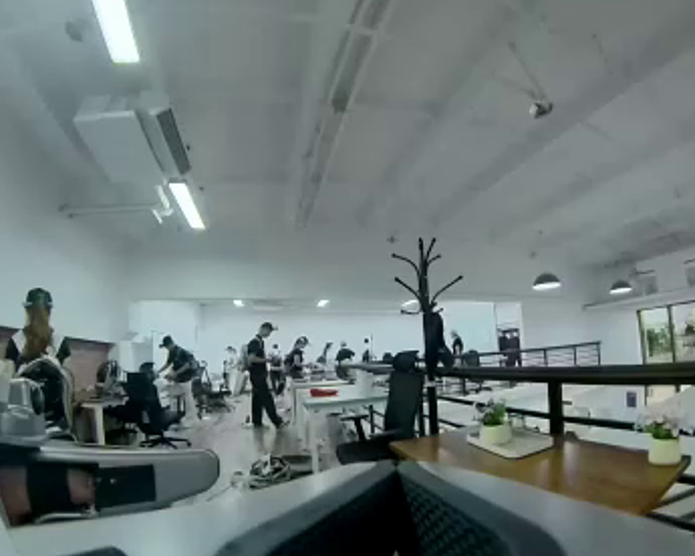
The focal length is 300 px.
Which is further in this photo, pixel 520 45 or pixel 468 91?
pixel 468 91

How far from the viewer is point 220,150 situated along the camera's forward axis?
3.359m

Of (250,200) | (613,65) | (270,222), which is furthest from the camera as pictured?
(270,222)

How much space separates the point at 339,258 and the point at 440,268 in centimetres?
175.3

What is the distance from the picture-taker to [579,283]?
487.4 centimetres

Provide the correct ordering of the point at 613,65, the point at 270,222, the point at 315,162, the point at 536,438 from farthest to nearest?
the point at 270,222 → the point at 315,162 → the point at 613,65 → the point at 536,438

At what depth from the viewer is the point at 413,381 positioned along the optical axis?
81.82 inches

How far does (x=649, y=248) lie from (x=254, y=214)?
7.090 metres

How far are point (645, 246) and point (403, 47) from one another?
5.588m

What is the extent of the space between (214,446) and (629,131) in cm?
665.8

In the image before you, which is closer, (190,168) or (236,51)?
(236,51)

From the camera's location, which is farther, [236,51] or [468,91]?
[468,91]

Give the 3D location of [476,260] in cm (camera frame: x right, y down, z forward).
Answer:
(229.5, -34.5, 516.8)

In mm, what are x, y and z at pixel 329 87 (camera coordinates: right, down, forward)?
(-193, -1654, 2498)

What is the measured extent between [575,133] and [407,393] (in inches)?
140.10

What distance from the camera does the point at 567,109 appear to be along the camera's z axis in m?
2.649

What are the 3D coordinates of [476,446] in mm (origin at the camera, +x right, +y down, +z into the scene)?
(503, 669, 1028)

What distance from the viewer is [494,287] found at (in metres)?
5.048

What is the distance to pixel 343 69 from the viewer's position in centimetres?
230.8

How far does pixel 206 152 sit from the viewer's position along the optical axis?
11.021ft

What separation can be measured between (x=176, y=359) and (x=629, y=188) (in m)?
7.925

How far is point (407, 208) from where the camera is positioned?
498.4cm

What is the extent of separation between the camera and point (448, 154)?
3685mm
